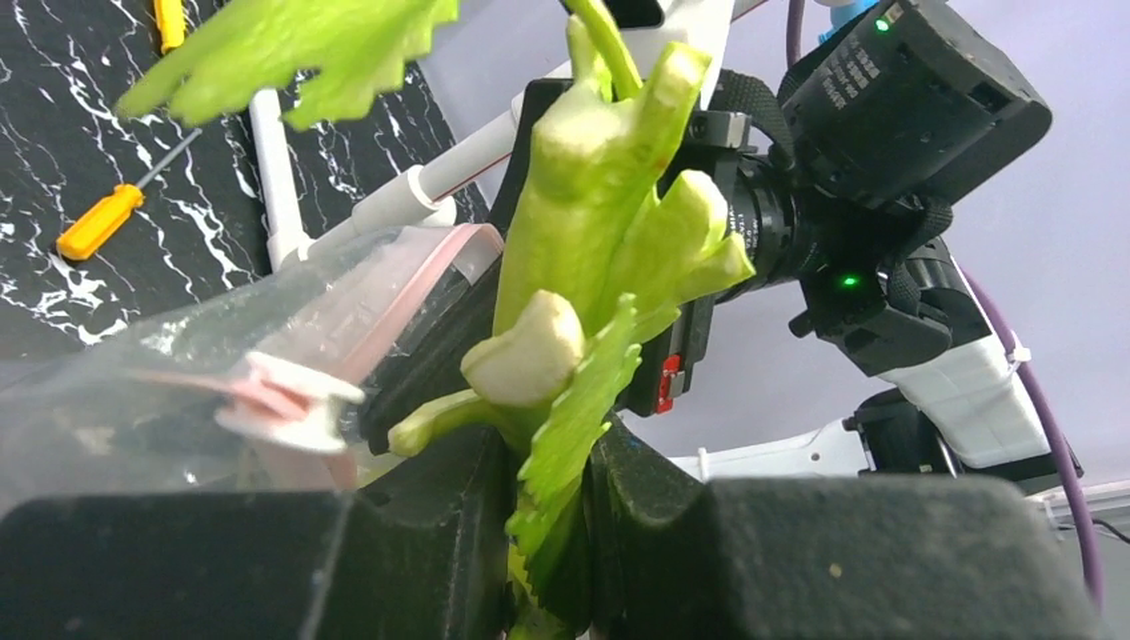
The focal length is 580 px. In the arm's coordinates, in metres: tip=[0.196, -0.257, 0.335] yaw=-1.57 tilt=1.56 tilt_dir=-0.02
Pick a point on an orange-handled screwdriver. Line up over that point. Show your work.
Orange-handled screwdriver: pixel (88, 234)
Where the gripper would land: (66, 587)
Error right in the image ≈ -0.083 m, ignoring height (the point only appears right of the landing spot because of the viewpoint)
Error up in the image ≈ 0.188 m
Image right, in the arm's axes = (cos(yaw), sin(yaw)) = (cos(-1.57), sin(-1.57)) = (0.001, -1.000)
Image up, in the arm's axes = (-sin(yaw), cos(yaw)) = (1.000, 0.001)
Move = error right × image right + error up × image up = -0.083 × (0.001, -1.000) + 0.188 × (1.000, 0.001) = (0.188, 0.083) m
New position = tip + move = (0.196, -0.257) + (0.188, 0.083) = (0.384, -0.174) m
Distance to move = √(0.188² + 0.083²) = 0.206 m
Lined up before the move (within 0.02 m)? 0.206 ≥ 0.02, so no
